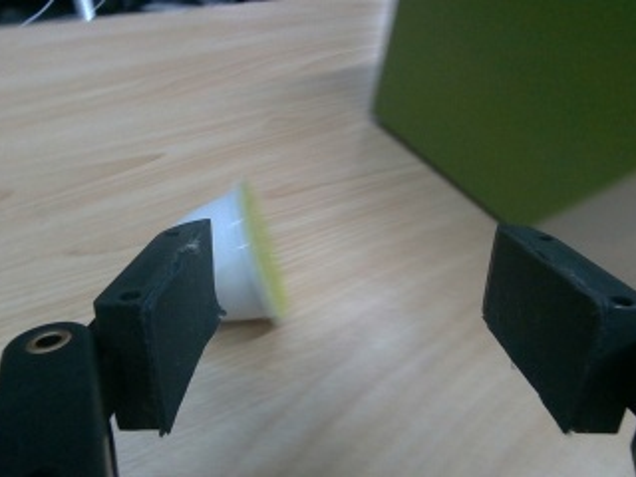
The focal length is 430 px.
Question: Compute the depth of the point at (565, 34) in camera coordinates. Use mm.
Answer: 165 millimetres

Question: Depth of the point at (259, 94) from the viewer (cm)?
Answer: 28.4 centimetres

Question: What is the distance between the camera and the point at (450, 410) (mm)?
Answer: 150 millimetres

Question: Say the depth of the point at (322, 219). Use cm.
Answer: 20.8 centimetres

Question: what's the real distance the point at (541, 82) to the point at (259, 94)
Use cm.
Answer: 17.1 centimetres

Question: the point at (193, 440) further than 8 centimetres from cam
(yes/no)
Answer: yes

